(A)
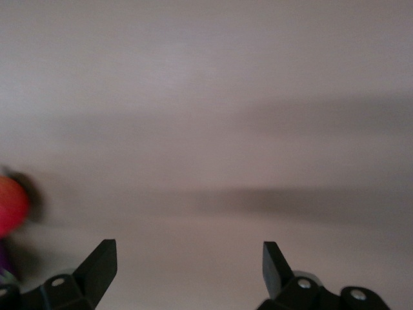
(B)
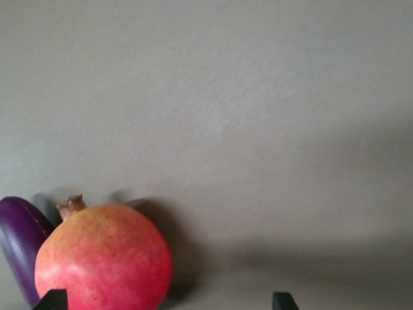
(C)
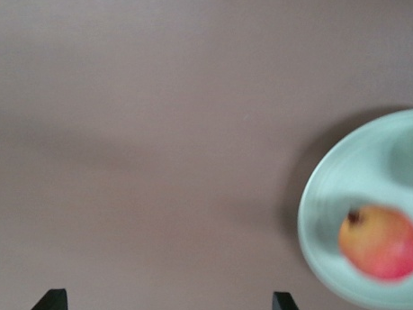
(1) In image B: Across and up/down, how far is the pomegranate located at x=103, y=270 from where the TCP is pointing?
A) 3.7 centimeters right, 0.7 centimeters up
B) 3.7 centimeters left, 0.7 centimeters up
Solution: B
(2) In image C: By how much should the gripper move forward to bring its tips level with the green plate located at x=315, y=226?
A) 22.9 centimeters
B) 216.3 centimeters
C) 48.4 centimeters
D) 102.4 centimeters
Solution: A
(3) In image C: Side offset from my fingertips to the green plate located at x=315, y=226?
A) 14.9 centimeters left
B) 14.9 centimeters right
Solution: B
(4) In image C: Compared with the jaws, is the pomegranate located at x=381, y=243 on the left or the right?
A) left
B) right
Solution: B
